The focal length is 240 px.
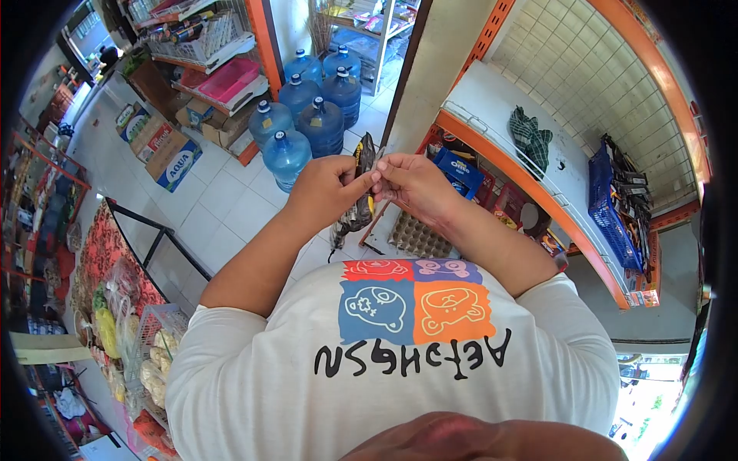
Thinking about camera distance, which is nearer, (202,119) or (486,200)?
(486,200)

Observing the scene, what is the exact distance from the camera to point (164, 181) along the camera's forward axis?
1345 millimetres

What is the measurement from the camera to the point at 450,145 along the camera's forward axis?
30.20 inches

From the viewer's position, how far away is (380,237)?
1.33m

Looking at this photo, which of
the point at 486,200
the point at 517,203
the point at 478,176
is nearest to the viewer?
the point at 478,176

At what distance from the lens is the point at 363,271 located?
10.67 inches

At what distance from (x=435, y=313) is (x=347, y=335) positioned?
8.6 centimetres

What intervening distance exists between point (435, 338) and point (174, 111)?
2.35 meters

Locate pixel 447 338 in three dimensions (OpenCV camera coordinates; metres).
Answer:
(0.079, 0.090, 0.185)

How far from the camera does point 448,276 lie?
25.2 cm

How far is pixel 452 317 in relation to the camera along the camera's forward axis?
0.20 m

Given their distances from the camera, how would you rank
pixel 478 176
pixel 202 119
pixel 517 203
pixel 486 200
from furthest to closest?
pixel 202 119
pixel 517 203
pixel 486 200
pixel 478 176

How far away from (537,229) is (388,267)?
810mm

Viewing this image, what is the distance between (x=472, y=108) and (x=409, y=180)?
0.29m

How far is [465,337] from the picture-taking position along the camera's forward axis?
0.18 metres

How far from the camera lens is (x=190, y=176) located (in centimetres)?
151.5

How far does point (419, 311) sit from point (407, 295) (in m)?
0.02

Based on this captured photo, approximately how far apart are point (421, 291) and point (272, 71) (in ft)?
4.84

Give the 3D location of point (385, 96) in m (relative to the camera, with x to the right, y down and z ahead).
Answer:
(0.237, -1.240, 1.831)

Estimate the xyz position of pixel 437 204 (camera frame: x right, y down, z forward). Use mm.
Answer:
(93, -36, 266)

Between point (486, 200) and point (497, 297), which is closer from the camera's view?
point (497, 297)

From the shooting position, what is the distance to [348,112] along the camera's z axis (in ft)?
4.99

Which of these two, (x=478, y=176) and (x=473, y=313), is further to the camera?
(x=478, y=176)
